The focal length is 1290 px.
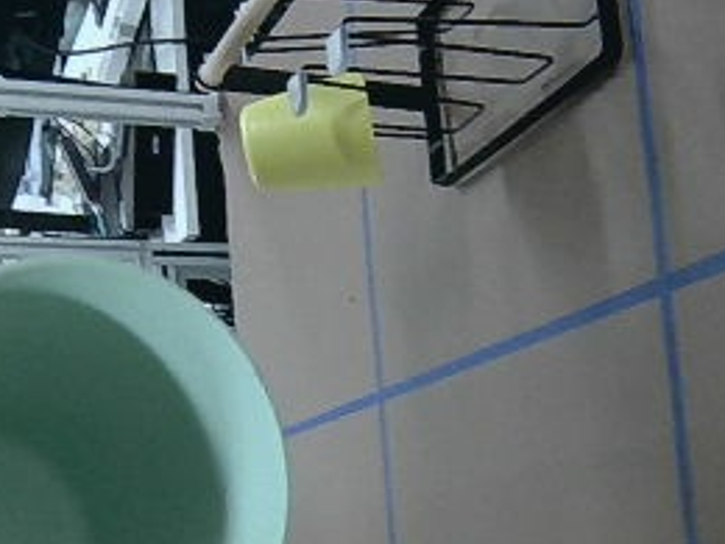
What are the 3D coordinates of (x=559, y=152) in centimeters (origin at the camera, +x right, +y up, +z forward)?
(12.7, 7.7, 85.1)

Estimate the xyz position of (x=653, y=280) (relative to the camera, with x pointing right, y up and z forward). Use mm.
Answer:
(167, -5, 745)

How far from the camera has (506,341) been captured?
90.4 cm

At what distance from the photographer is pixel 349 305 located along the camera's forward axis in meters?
1.172

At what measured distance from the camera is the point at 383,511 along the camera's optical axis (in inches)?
43.16

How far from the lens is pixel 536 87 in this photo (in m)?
0.856

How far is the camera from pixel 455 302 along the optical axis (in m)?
0.993

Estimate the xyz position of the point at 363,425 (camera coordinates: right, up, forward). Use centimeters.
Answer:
(0.1, -13.6, 113.3)

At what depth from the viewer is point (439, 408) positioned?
3.320 feet

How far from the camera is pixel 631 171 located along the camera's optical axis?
2.551 feet

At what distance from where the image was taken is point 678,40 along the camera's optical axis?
735 millimetres

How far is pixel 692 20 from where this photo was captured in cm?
72.2

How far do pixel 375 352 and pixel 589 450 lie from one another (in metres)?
0.335

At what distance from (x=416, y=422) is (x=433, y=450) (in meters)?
0.038

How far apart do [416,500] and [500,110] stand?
1.127 feet

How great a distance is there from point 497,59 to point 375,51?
8.15 inches

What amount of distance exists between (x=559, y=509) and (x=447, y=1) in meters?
0.373
